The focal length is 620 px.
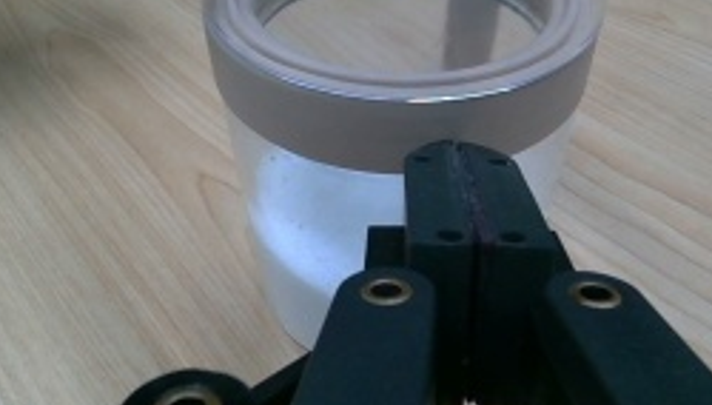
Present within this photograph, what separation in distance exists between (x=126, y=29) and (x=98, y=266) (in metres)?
0.14

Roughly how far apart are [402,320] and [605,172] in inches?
6.66

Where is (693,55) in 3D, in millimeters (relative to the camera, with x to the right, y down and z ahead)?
(151, -66, 263)

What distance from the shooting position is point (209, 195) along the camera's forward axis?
212 millimetres

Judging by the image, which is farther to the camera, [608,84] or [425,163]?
[608,84]

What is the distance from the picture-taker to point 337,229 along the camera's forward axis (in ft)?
0.48

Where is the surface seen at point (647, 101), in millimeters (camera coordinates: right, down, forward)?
(119, -41, 241)

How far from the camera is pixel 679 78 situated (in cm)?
25.1

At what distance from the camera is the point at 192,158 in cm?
22.5

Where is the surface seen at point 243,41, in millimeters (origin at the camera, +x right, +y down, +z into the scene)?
(-23, -34, 131)

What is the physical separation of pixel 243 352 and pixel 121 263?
51 millimetres

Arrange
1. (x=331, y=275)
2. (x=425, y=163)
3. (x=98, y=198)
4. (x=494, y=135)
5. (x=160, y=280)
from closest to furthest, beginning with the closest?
(x=425, y=163)
(x=494, y=135)
(x=331, y=275)
(x=160, y=280)
(x=98, y=198)

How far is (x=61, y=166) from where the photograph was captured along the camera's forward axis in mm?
224

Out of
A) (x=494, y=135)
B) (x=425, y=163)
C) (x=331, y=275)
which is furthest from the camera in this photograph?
(x=331, y=275)

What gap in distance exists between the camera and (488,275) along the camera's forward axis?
0.257ft

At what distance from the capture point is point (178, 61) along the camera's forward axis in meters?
0.27

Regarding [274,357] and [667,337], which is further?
[274,357]

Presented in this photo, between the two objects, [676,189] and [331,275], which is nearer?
[331,275]

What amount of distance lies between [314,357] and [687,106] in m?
0.23

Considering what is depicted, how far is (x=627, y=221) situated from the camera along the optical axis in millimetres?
198

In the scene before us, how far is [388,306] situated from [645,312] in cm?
2.9

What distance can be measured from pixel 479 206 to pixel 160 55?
0.718ft

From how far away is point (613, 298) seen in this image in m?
0.07
